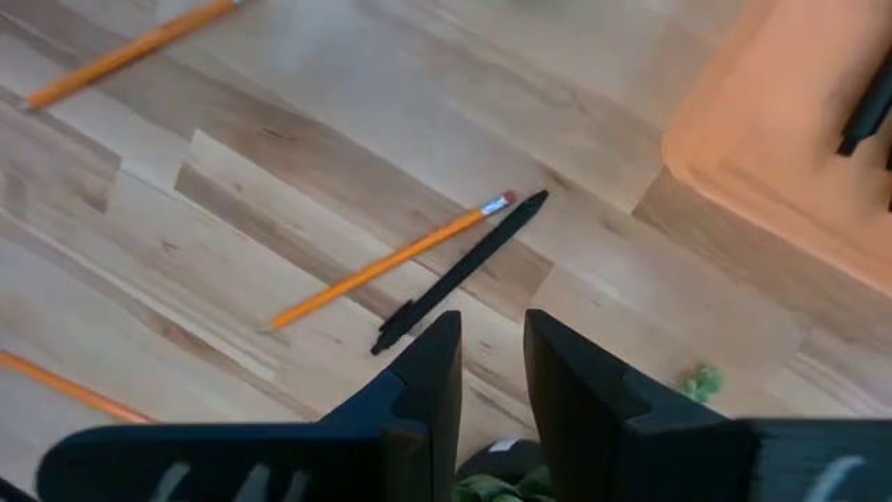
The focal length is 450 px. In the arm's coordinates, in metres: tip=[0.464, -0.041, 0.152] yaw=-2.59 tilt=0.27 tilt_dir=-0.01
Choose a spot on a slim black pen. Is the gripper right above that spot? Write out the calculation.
Slim black pen: at (413, 311)
Where the gripper would land: (536, 228)
Error right in the picture ≈ -0.072 m
Error up in the picture ≈ -0.053 m
Picture right, in the arm's axes = (cos(yaw), sin(yaw)) = (cos(-2.59), sin(-2.59)) = (-0.852, -0.524)
Picture up, in the arm's axes = (-sin(yaw), cos(yaw)) = (0.524, -0.852)
Move = error right * picture right + error up * picture up = -0.072 * (-0.852, -0.524) + (-0.053) * (0.524, -0.852) = (0.034, 0.083) m
Goal = tip + move = (0.464, -0.041) + (0.034, 0.083) = (0.498, 0.042) m
Length of the move = sqrt(0.034^2 + 0.083^2) = 0.090 m
Lined up (within 0.02 m)? 0.090 >= 0.02, so no
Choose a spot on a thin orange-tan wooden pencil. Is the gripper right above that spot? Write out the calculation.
Thin orange-tan wooden pencil: at (137, 46)
Where the gripper would land: (536, 228)
Error right in the picture ≈ -0.242 m
Error up in the picture ≈ 0.105 m
Picture right, in the arm's axes = (cos(yaw), sin(yaw)) = (cos(-2.59), sin(-2.59)) = (-0.852, -0.524)
Picture up, in the arm's axes = (-sin(yaw), cos(yaw)) = (0.524, -0.852)
Move = error right * picture right + error up * picture up = -0.242 * (-0.852, -0.524) + 0.105 * (0.524, -0.852) = (0.261, 0.037) m
Goal = tip + move = (0.464, -0.041) + (0.261, 0.037) = (0.725, -0.004) m
Length of the move = sqrt(0.261^2 + 0.037^2) = 0.264 m
Lined up (within 0.02 m)? 0.264 >= 0.02, so no
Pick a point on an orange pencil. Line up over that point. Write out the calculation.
Orange pencil: at (503, 201)
Where the gripper would land: (536, 228)
Error right in the picture ≈ -0.019 m
Error up in the picture ≈ 0.015 m
Picture right, in the arm's axes = (cos(yaw), sin(yaw)) = (cos(-2.59), sin(-2.59)) = (-0.852, -0.524)
Picture up, in the arm's axes = (-sin(yaw), cos(yaw)) = (0.524, -0.852)
Move = error right * picture right + error up * picture up = -0.019 * (-0.852, -0.524) + 0.015 * (0.524, -0.852) = (0.024, -0.003) m
Goal = tip + move = (0.464, -0.041) + (0.024, -0.003) = (0.488, -0.044) m
Length of the move = sqrt(0.024^2 + (-0.003)^2) = 0.024 m
Lined up before the move (within 0.02 m)? 0.024 >= 0.02, so no
